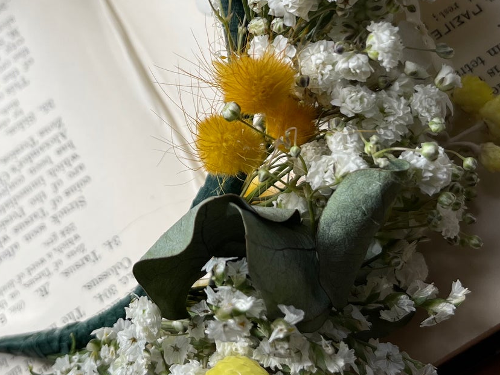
From where the picture was taken, the green eucalyptus leaf at 351,227 is about 23 cm away.
